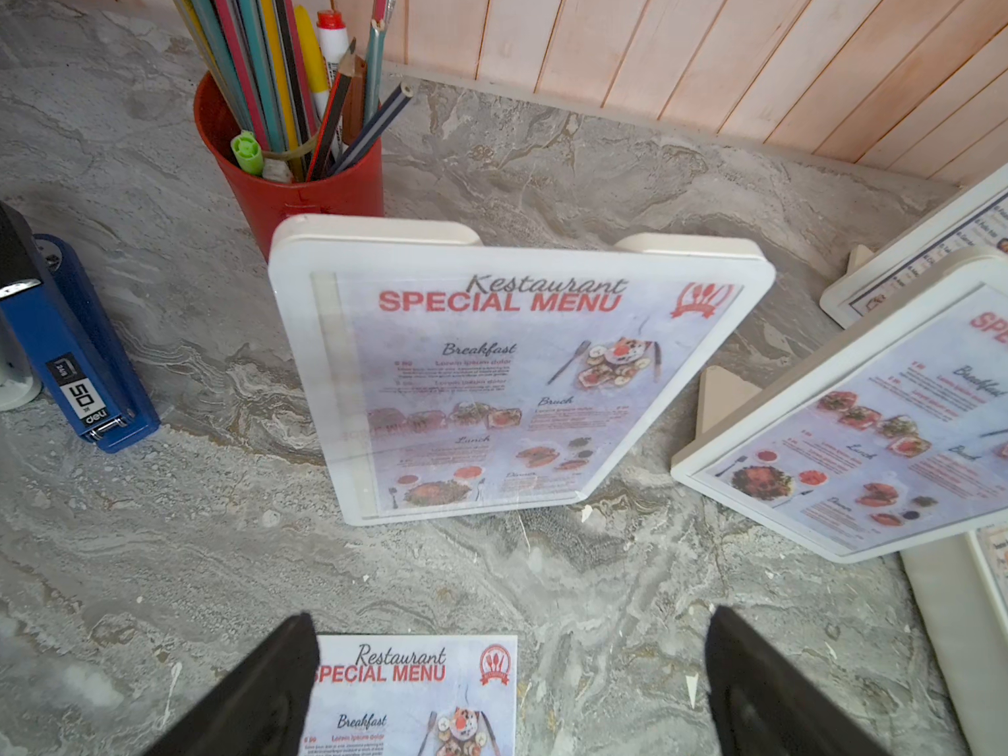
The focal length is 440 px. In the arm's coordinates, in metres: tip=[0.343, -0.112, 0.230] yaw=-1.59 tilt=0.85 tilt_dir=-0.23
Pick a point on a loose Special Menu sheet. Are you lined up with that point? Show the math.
Loose Special Menu sheet: pixel (415, 698)
Where the gripper would land if lowered vertically: (436, 579)
Gap right in the image: about -0.009 m
Gap up in the image: about -0.061 m
Image right, in the arm's axes = (cos(yaw), sin(yaw)) = (cos(-1.59), sin(-1.59)) = (-0.019, -1.000)
Image up, in the arm's axes = (-sin(yaw), cos(yaw)) = (1.000, -0.019)
Move = gap right * image right + gap up * image up = -0.009 * (-0.019, -1.000) + (-0.061) * (1.000, -0.019) = (-0.061, 0.010) m
Goal = tip + move = (0.343, -0.112) + (-0.061, 0.010) = (0.282, -0.102) m
Distance to move = sqrt((-0.061)^2 + 0.010^2) = 0.062 m
Lined up (within 0.02 m)? 0.062 >= 0.02, so no
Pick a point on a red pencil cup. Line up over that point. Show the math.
Red pencil cup: pixel (300, 193)
Where the gripper would land if lowered vertically: (436, 579)
Gap right in the image: about -0.087 m
Gap up in the image: about 0.180 m
Image right, in the arm's axes = (cos(yaw), sin(yaw)) = (cos(-1.59), sin(-1.59)) = (-0.019, -1.000)
Image up, in the arm's axes = (-sin(yaw), cos(yaw)) = (1.000, -0.019)
Move = gap right * image right + gap up * image up = -0.087 * (-0.019, -1.000) + 0.180 * (1.000, -0.019) = (0.182, 0.084) m
Goal = tip + move = (0.343, -0.112) + (0.182, 0.084) = (0.525, -0.028) m
Distance to move = sqrt(0.182^2 + 0.084^2) = 0.200 m
Lined up before the move (within 0.02 m)? 0.200 >= 0.02, so no
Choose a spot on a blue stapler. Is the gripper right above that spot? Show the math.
Blue stapler: pixel (68, 358)
Where the gripper would land if lowered vertically: (436, 579)
Gap right in the image: about -0.210 m
Gap up in the image: about 0.112 m
Image right, in the arm's axes = (cos(yaw), sin(yaw)) = (cos(-1.59), sin(-1.59)) = (-0.019, -1.000)
Image up, in the arm's axes = (-sin(yaw), cos(yaw)) = (1.000, -0.019)
Move = gap right * image right + gap up * image up = -0.210 * (-0.019, -1.000) + 0.112 * (1.000, -0.019) = (0.116, 0.208) m
Goal = tip + move = (0.343, -0.112) + (0.116, 0.208) = (0.459, 0.096) m
Distance to move = sqrt(0.116^2 + 0.208^2) = 0.238 m
Lined up (within 0.02 m)? 0.238 >= 0.02, so no
